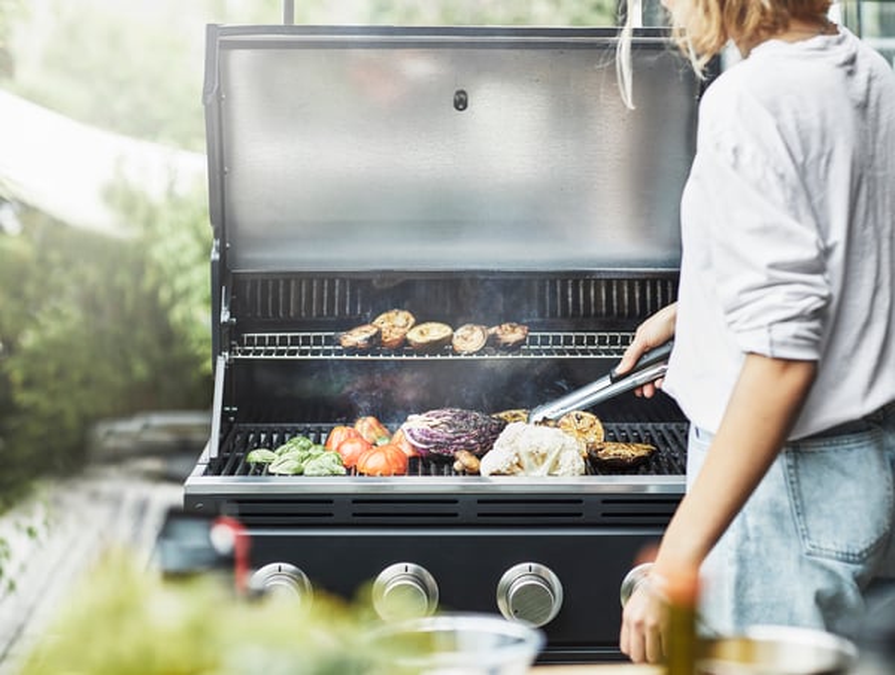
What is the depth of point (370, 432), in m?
2.45
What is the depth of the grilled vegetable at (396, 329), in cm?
256.1
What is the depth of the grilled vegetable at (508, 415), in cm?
252.9
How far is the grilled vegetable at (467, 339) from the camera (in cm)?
254.3
